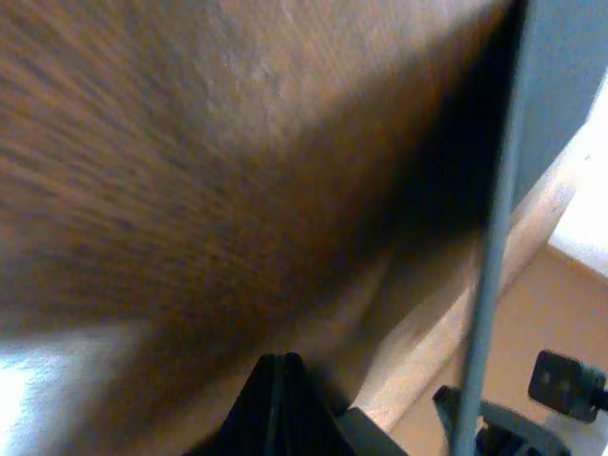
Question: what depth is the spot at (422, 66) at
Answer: About 91mm

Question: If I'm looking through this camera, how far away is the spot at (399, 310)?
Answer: About 215mm

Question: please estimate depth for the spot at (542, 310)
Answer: About 868mm

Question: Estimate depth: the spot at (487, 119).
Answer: About 145mm

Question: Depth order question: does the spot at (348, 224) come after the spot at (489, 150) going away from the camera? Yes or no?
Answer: No

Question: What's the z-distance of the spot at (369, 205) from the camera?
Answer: About 114mm

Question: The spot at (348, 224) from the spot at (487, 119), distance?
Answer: About 71mm

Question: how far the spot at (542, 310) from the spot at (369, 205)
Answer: About 909mm

